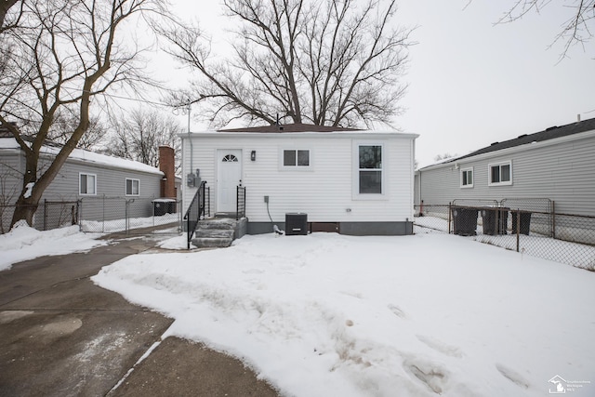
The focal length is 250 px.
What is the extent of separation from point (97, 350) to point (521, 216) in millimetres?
12807

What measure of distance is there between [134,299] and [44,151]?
11149 millimetres

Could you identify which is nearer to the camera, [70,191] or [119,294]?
[119,294]

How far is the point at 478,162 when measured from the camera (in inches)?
505

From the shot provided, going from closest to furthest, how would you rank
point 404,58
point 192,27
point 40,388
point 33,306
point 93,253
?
point 40,388
point 33,306
point 93,253
point 192,27
point 404,58

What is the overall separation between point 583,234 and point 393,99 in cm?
1330

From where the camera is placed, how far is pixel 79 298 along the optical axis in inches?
146

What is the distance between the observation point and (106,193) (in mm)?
13125

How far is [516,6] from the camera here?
11.3 ft

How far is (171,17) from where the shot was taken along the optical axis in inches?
374

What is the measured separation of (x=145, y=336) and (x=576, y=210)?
40.2ft

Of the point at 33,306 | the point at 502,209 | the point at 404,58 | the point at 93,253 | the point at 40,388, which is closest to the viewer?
the point at 40,388

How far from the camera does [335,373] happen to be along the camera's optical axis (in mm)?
2025

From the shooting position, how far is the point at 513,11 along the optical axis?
3486 mm

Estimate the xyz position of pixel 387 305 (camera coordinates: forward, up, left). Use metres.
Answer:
(3.14, -1.33, -1.11)

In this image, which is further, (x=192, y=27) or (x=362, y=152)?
(x=192, y=27)

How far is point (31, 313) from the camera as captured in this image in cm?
324

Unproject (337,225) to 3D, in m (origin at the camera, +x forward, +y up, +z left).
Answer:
(8.65, -0.92, -1.38)

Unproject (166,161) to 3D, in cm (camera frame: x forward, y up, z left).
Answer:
(1775, 261, 917)

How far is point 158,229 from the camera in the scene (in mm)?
10969

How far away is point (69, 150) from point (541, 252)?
15008 millimetres

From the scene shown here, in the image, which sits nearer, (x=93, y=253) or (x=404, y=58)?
(x=93, y=253)

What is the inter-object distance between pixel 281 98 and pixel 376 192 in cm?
1425
